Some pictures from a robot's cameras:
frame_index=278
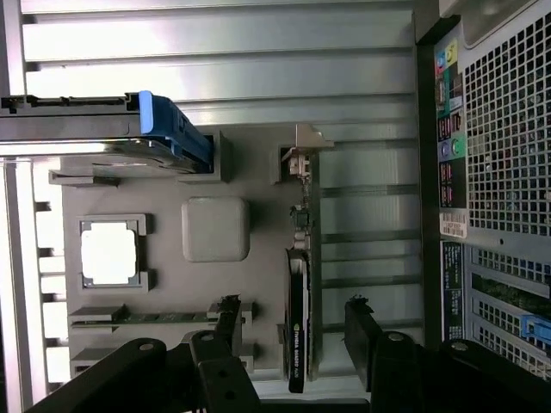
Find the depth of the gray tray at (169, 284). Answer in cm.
Approx. 28.7 centimeters.
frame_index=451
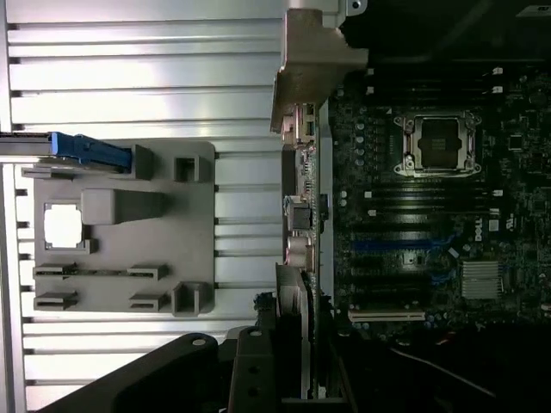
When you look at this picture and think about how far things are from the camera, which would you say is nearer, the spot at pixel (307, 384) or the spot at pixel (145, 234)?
The spot at pixel (307, 384).
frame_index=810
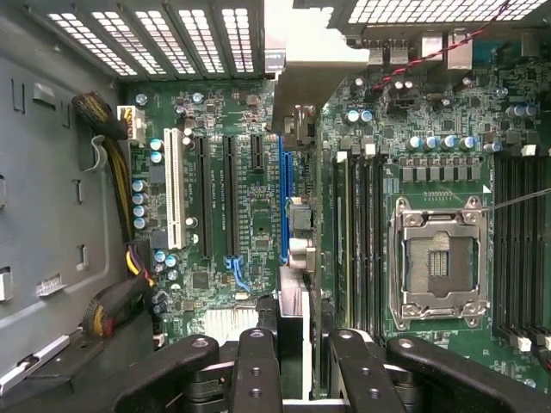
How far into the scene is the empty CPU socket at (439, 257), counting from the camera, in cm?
Approx. 25.8 centimeters.
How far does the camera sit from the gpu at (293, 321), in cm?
Approx. 12.5 centimeters.
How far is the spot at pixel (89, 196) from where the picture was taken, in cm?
Approx. 20.8 centimeters.
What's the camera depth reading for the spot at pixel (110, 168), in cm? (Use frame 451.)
Approx. 34.2 centimeters.
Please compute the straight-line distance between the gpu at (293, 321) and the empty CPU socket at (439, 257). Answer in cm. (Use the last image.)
Approx. 17.8 centimeters.
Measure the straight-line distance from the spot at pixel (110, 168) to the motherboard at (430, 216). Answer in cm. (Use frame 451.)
Approx. 35.5 centimeters.
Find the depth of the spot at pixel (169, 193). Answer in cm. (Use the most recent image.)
Approx. 24.1 centimeters.
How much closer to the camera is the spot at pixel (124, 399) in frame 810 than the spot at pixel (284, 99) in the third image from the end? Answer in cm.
21.2 centimeters.
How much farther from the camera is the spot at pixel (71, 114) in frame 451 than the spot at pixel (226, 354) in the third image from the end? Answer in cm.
31.3 centimeters.
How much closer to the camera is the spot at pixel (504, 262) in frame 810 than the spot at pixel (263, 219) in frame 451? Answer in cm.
15.1 centimeters.
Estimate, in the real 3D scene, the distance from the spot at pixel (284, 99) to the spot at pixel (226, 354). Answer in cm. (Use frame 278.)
Approx. 23.7 centimeters.
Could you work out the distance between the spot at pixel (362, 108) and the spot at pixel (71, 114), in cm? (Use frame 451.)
Approx. 34.9 centimeters.
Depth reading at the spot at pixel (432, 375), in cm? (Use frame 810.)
Approx. 9.4 centimeters.
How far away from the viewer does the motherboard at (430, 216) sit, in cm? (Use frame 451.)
Approx. 39.2 centimeters.
